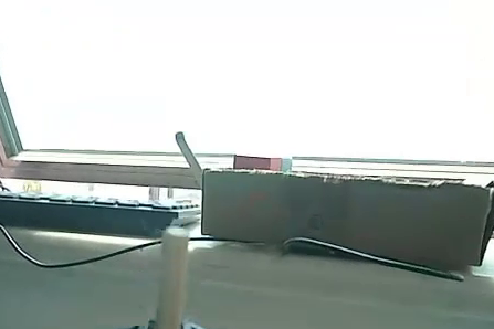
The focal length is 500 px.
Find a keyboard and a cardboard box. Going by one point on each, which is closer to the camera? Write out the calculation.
Keyboard: pixel (24, 210), depth ≈ 39.7 cm
Cardboard box: pixel (424, 223), depth ≈ 29.1 cm
Compare the depths: 29.1 < 39.7
Closer to the camera: cardboard box
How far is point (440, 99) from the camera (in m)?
0.62
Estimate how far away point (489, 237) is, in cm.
28.5
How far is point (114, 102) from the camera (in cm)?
77.8
